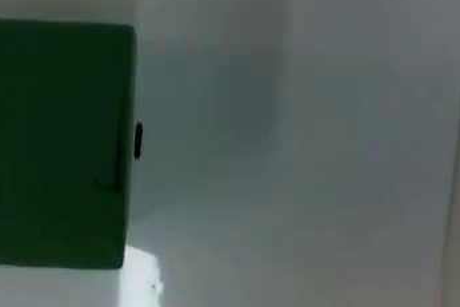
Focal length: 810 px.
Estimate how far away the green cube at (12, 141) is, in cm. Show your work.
Physical size ≈ 5.1 cm
Endpoints: (10, 264), (16, 18)
Apparent size = √((16 − 10)² + (264 − 18)²) = 246 px
Depth = focal length × physical size / apparent size = 810 × 5.1 / 246 = 16.8 cm
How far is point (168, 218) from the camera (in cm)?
21.8
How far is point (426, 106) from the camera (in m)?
0.21
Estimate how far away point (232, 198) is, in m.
0.22
